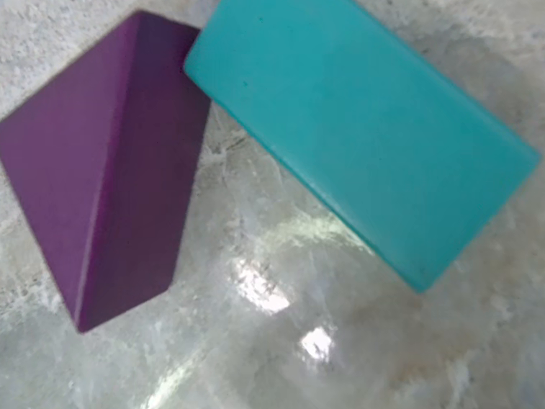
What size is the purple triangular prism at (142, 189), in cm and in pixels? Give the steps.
Actual span ≈ 4.8 cm
Opposite edges: (80, 55), (176, 263)
Span in the image = √((176 - 80)² + (263 - 55)²) = 229 px
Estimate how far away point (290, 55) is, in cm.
8.5
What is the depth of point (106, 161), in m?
0.085
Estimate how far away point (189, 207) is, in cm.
11.4
